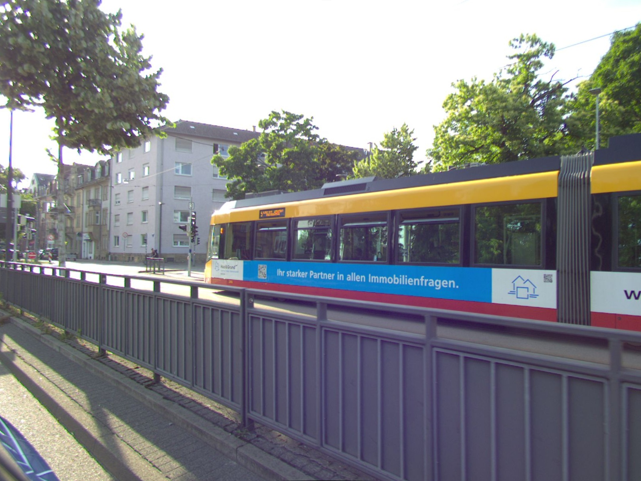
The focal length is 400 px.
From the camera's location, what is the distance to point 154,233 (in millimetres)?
48052

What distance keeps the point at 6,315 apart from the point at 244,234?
9455mm

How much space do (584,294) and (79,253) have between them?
75.9 m

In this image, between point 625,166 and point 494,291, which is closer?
point 625,166

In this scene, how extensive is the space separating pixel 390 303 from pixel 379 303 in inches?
12.5

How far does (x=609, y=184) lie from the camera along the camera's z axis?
6.39 m

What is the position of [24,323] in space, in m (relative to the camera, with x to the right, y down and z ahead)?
(-5.03, 1.37, 6.91)

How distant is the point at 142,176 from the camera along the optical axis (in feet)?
168

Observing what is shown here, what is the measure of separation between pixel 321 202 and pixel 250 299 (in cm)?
425

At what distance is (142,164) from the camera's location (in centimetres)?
5101

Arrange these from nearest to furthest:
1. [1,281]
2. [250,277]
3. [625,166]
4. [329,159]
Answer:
[625,166], [1,281], [250,277], [329,159]

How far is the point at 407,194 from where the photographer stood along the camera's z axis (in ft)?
29.7

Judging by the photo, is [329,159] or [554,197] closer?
[554,197]

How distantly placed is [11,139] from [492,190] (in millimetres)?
10814

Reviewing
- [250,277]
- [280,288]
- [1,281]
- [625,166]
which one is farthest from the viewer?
[250,277]

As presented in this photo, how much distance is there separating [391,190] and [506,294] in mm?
3474

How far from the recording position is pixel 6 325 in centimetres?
727

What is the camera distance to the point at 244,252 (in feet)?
44.5

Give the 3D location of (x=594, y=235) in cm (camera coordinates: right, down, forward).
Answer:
(454, -8, 652)

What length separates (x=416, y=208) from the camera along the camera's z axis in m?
8.87

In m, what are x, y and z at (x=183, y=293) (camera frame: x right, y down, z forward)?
(-5.15, 1.92, 15.15)

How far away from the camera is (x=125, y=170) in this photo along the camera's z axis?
54.8 metres

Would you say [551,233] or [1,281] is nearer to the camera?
[551,233]
